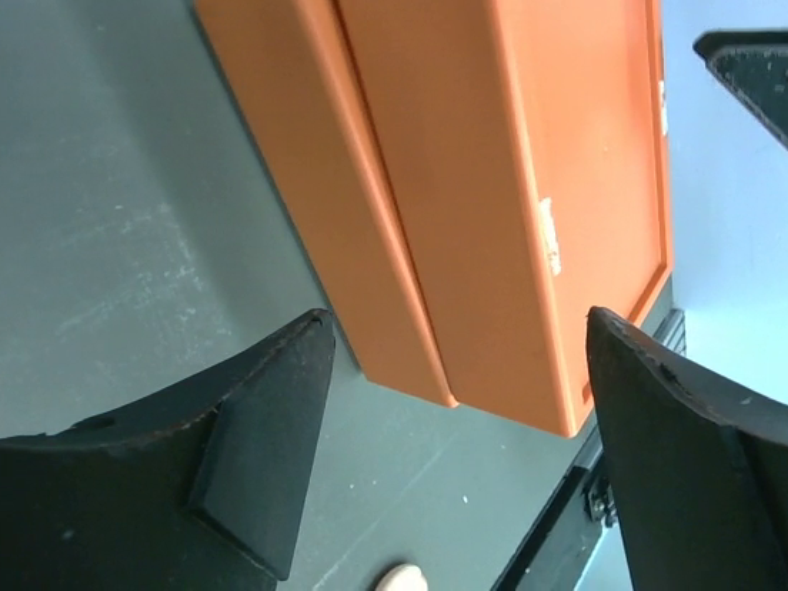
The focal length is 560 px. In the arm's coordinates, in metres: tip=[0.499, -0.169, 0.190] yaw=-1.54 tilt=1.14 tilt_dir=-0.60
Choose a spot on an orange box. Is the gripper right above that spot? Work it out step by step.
Orange box: pixel (273, 30)
Where the gripper would land: (172, 282)
Offset right in the image: about 0.017 m
Offset up in the image: about 0.106 m
Image right, in the arm's axes = (cos(yaw), sin(yaw)) = (cos(-1.54), sin(-1.54)) = (0.031, -1.000)
Image up, in the arm's axes = (-sin(yaw), cos(yaw)) = (1.000, 0.031)
Move = offset right * image right + offset up * image up = 0.017 * (0.031, -1.000) + 0.106 * (1.000, 0.031) = (0.107, -0.014) m
Target = tip + move = (0.499, -0.169) + (0.107, -0.014) = (0.606, -0.183) m
Length of the move = sqrt(0.107^2 + (-0.014)^2) = 0.108 m
Lined up (within 0.02 m)? 0.108 >= 0.02, so no
